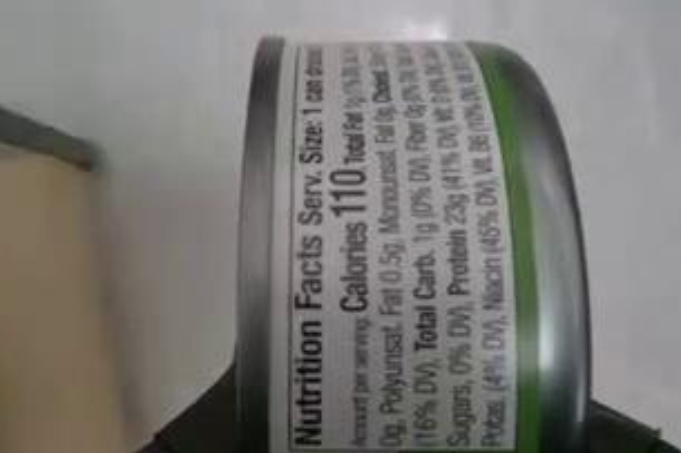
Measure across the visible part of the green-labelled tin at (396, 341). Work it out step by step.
True size ≈ 3.5 cm
Edge pixels: (237, 341), (588, 341)
Size in the image = 588 - 237 = 351 px
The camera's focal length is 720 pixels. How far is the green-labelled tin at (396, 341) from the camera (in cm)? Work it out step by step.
Depth = focal length × true size / size in the image = 720 × 3.5 / 351 = 7.2 cm
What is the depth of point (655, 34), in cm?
32.9
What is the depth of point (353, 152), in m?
0.08
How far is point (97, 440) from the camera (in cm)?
29.5
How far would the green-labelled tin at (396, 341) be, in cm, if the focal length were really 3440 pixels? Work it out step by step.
Depth = focal length × true size / size in the image = 3440 × 3.5 / 351 = 34.3 cm
